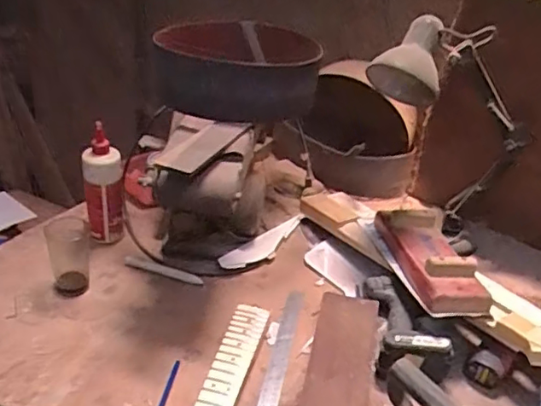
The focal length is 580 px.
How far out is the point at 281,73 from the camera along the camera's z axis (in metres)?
0.956

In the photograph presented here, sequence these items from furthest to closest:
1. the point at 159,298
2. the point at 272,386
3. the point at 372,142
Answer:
the point at 372,142 > the point at 159,298 > the point at 272,386

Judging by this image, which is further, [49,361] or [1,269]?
[1,269]

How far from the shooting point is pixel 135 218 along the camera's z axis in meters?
1.157

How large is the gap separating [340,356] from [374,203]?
1.456ft

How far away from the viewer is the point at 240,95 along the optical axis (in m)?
0.979

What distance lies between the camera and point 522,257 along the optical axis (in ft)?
3.608

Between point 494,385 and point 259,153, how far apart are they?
29.28 inches

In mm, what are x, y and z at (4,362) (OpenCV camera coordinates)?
(-393, 235, 851)

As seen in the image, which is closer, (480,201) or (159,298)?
(159,298)

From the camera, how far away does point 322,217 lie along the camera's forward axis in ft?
3.912

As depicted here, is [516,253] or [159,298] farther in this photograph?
[516,253]

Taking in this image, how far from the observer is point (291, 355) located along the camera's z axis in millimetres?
903

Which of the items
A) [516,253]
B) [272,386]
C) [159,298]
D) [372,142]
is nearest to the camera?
[272,386]

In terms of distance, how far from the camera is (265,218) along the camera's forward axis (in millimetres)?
1174

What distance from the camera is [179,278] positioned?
1.034m

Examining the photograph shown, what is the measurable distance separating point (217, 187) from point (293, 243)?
31.7cm

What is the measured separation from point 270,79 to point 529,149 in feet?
1.575

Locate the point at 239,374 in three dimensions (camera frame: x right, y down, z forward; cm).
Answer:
(-4.7, 25.7, 86.1)

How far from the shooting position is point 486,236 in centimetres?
112.2

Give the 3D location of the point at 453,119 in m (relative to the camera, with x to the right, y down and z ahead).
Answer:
(0.384, -0.175, 1.208)

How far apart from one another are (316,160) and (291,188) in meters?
0.084

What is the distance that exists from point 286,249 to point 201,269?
0.556 ft
